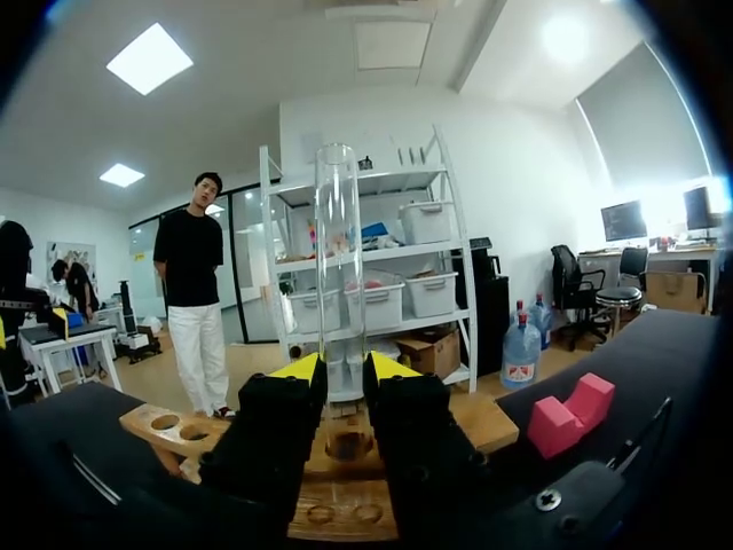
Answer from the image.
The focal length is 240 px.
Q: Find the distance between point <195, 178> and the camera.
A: Approx. 10.1ft.
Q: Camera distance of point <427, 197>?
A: Approx. 5.8ft.
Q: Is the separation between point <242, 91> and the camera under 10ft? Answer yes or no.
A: Yes.
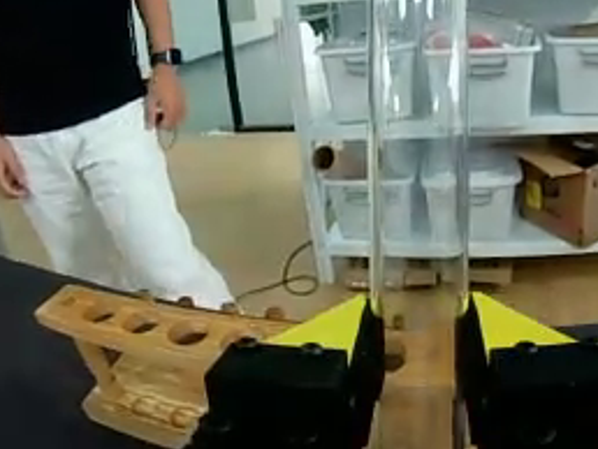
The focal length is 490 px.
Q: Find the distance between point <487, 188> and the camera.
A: Approx. 4.6ft.
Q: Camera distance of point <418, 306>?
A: Approx. 0.3ft.
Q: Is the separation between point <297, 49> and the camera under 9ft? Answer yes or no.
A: Yes.
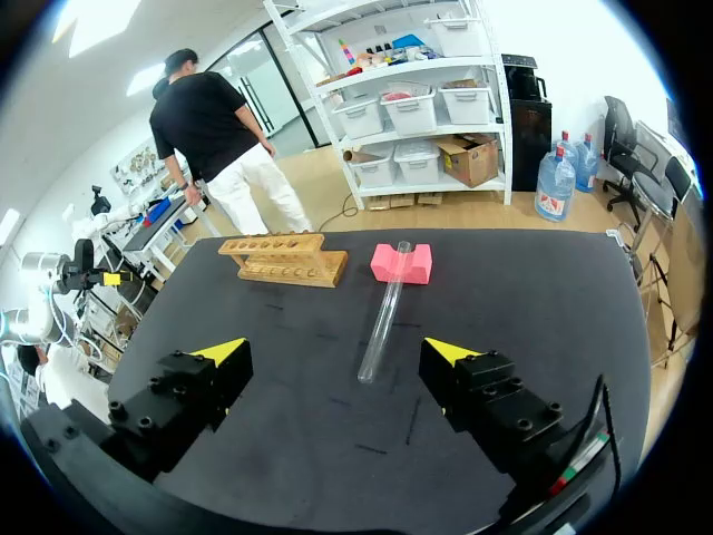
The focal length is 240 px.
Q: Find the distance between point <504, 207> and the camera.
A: Approx. 4.3ft.
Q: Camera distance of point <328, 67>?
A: Approx. 4.4ft.
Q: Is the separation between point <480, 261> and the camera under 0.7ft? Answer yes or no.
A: No.
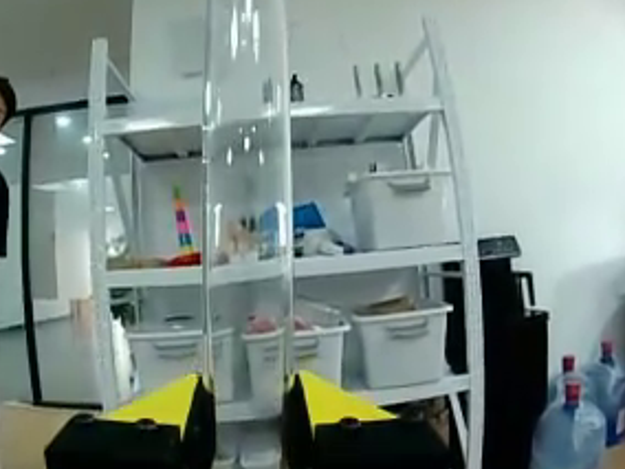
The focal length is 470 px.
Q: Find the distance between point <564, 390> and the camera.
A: Approx. 4.5ft.
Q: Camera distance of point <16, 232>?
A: Approx. 9.8ft.
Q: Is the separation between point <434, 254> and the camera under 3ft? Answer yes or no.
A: No.
